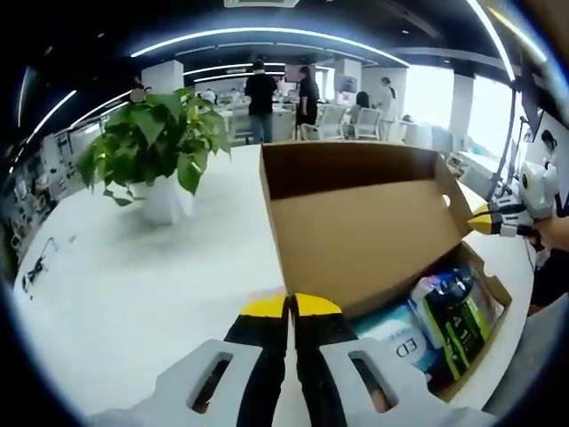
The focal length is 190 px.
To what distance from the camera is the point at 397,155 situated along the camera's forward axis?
0.733ft

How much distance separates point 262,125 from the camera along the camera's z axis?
2.484m

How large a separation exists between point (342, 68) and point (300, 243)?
21.756ft

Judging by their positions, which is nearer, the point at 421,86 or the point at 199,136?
the point at 199,136

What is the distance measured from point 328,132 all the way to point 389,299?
8.556 ft

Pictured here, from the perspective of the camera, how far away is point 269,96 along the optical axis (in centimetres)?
225.7

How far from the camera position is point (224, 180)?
1.872 ft

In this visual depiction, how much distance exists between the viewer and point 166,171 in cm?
29.8

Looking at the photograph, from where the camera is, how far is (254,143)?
266.9 centimetres

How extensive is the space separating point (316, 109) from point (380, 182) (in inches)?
101.45

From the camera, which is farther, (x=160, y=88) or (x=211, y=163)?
(x=160, y=88)

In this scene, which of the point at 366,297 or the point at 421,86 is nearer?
the point at 366,297

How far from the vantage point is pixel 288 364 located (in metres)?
0.171

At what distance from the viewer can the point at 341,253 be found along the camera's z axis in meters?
0.182

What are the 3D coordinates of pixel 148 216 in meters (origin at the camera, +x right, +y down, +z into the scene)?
(-0.353, 0.011, 0.364)

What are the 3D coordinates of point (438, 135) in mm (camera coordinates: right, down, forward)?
(2255, -1171, 2039)

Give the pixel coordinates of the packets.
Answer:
[449, 311]

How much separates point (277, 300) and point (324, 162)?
156 mm
